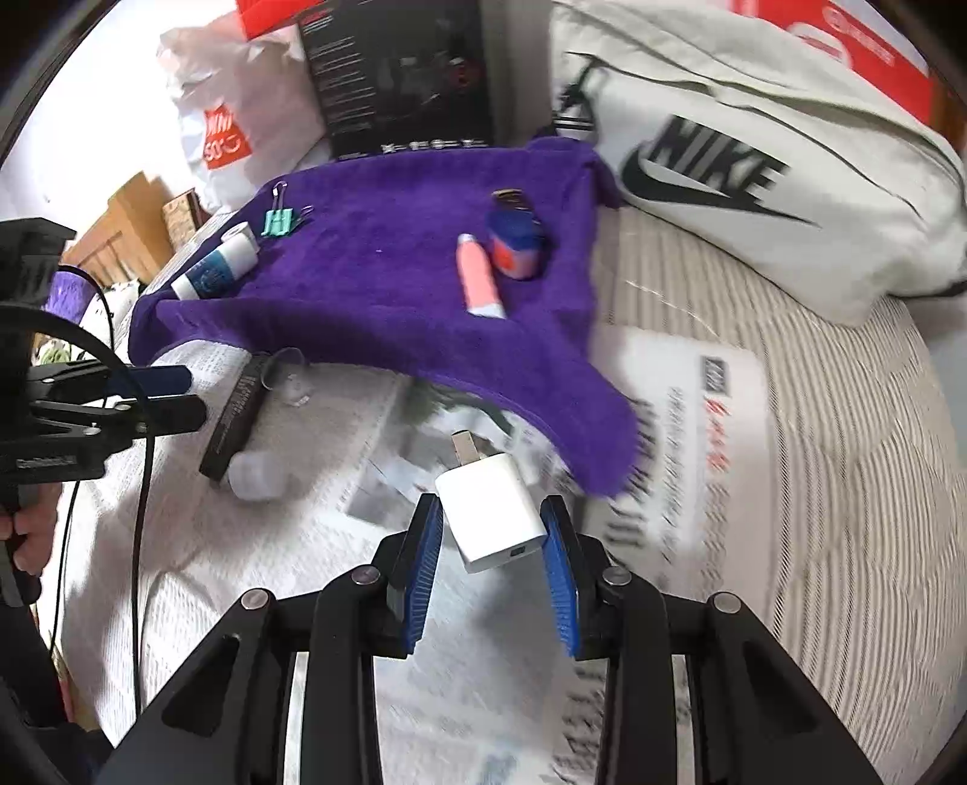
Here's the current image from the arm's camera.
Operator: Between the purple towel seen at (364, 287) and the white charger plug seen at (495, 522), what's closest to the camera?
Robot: white charger plug
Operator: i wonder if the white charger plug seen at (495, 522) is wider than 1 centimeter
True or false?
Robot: true
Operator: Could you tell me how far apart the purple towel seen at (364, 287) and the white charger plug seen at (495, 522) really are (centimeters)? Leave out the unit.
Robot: 17.5
